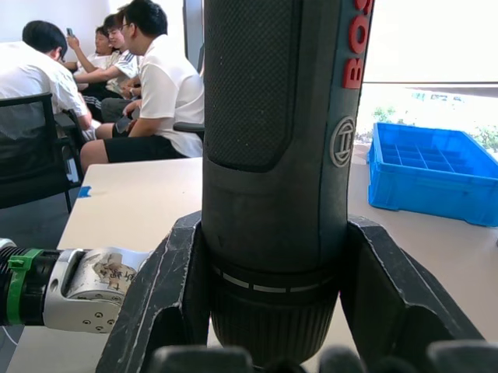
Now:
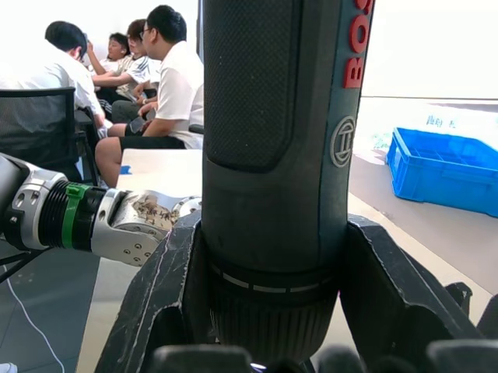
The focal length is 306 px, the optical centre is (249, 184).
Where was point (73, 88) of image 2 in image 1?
[50, 94]
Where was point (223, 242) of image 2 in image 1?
on the gripper
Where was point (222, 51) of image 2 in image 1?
on the gripper
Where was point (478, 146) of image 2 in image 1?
[463, 140]
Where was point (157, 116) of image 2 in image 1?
[141, 115]
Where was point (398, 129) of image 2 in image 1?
[378, 125]
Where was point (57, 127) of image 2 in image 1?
[42, 131]
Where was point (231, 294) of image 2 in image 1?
on the gripper
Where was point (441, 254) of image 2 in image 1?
hidden
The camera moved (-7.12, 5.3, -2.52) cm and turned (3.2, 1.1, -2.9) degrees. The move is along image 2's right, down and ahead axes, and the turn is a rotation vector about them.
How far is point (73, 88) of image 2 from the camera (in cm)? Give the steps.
Same point in image 1: (50, 94)
Lens distortion: small
Corrected for the turn = (50, 94) rotated by (-3.2, -1.1, 2.9) degrees = (49, 101)
Disparity in x = 49 - 73 = -24 px
Pixels from centre = 49 - 249 = -200 px
Depth = (focal length * move right - pixels from centre * move ahead) / disparity = (306 * (-7.12) - (-200) * (-2.52)) / (-24) = (-2178.72 - 504) / (-24) = -2682.72 / (-24) = 111.8 cm
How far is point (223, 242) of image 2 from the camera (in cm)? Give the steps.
Same point in image 1: it moves with the camera, so can't triangulate
Depth by eye ~ 7.3 cm
